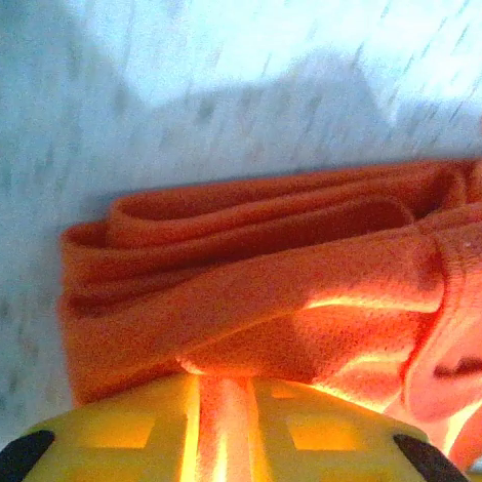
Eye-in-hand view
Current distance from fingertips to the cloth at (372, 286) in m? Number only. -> 0.04
